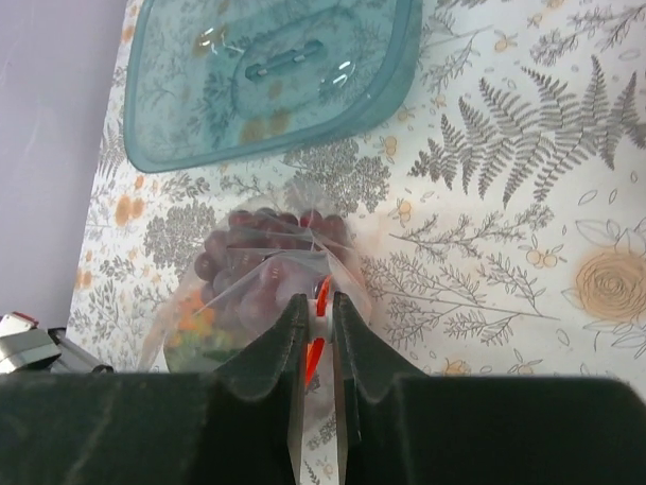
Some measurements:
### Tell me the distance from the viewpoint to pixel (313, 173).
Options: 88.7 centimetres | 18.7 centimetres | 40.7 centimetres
40.7 centimetres

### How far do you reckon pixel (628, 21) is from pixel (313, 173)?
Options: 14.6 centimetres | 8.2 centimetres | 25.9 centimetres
25.9 centimetres

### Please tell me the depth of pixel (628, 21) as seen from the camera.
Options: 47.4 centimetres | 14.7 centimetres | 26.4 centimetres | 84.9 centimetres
26.4 centimetres

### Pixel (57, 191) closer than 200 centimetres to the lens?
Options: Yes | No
Yes

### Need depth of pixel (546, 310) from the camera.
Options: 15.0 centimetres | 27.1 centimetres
27.1 centimetres

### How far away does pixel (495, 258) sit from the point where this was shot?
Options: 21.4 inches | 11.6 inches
11.6 inches

